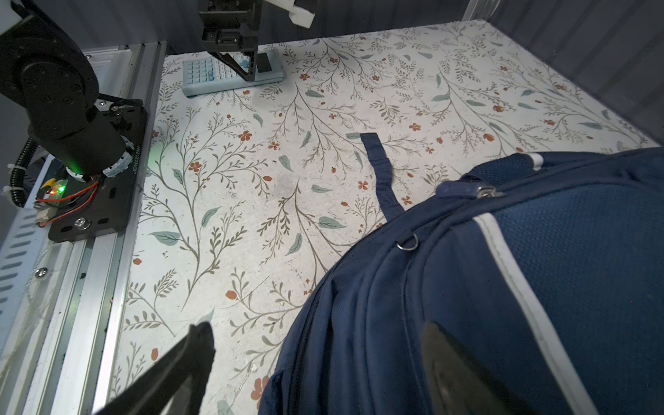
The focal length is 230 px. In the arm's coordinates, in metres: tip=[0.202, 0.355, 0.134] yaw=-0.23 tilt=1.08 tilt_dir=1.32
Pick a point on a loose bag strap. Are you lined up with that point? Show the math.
Loose bag strap: at (380, 172)
Where the gripper would land if lowered vertically: (314, 346)
Offset right in the image ≈ 0.081 m
Offset up in the image ≈ 0.176 m
Image right, in the arm's axes = (cos(yaw), sin(yaw)) = (cos(-0.23), sin(-0.23)) = (0.974, -0.228)
Image up, in the arm's axes = (-sin(yaw), cos(yaw)) = (0.228, 0.974)
Move = offset right · image right + offset up · image up = 0.081 · (0.974, -0.228) + 0.176 · (0.228, 0.974) = (0.119, 0.153) m
Target = tip + move = (0.202, 0.355) + (0.119, 0.153) = (0.321, 0.508) m
Distance to move = √(0.119² + 0.153²) = 0.194 m
Lined up (within 0.02 m)? 0.194 ≥ 0.02, so no
